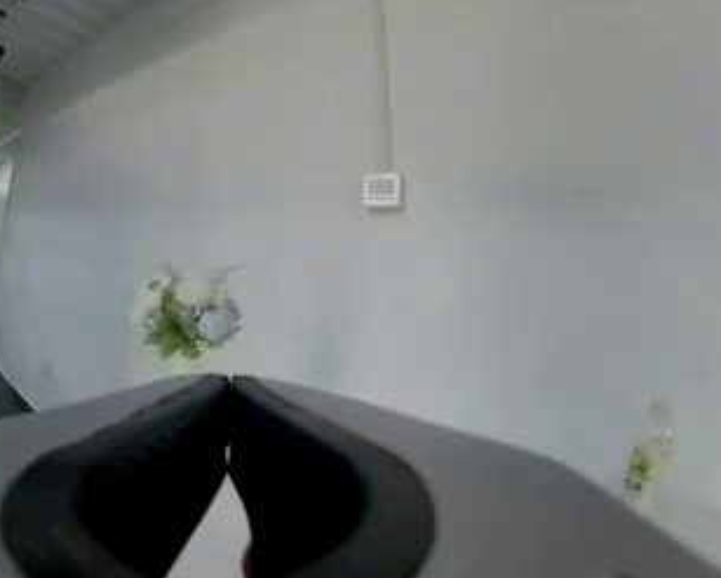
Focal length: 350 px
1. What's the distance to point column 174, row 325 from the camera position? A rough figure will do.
Roughly 507 millimetres.
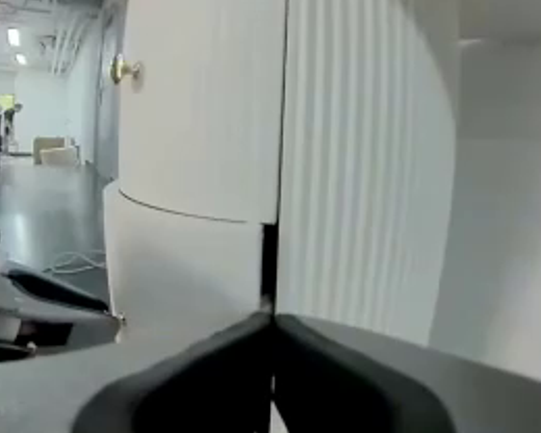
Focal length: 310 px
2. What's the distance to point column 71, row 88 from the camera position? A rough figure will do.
Roughly 4003 millimetres.
